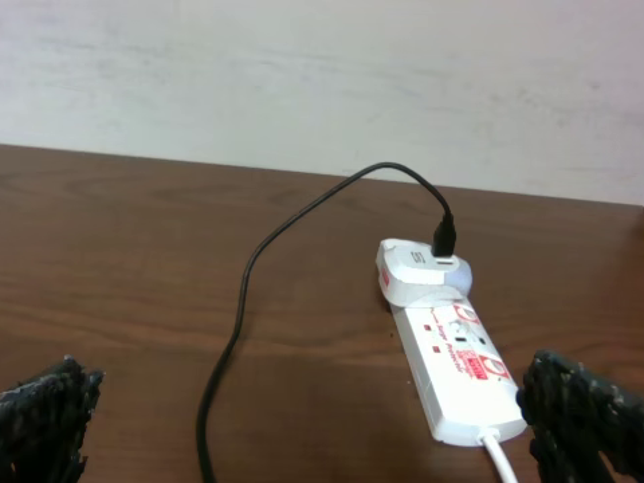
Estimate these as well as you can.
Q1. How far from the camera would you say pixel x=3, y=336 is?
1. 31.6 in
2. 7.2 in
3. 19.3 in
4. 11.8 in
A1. 4.

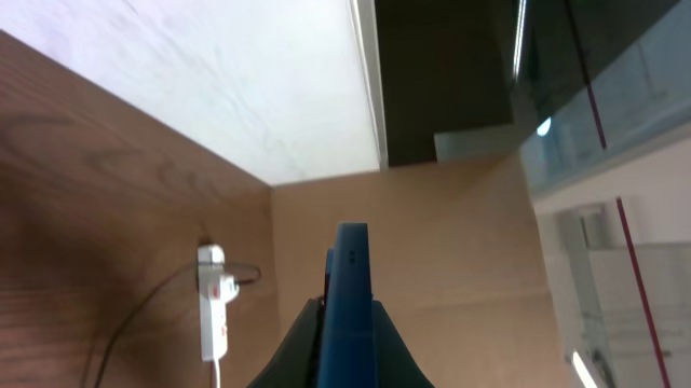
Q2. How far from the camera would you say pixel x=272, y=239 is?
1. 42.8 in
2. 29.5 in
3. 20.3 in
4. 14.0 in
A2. 1.

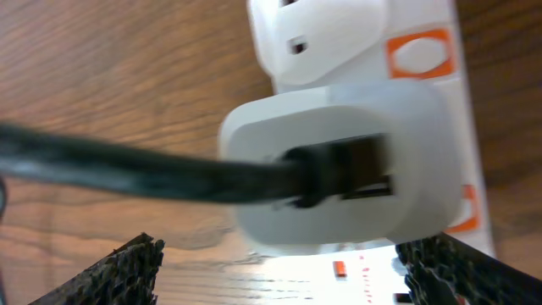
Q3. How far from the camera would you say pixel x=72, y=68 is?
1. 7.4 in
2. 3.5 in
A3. 1.

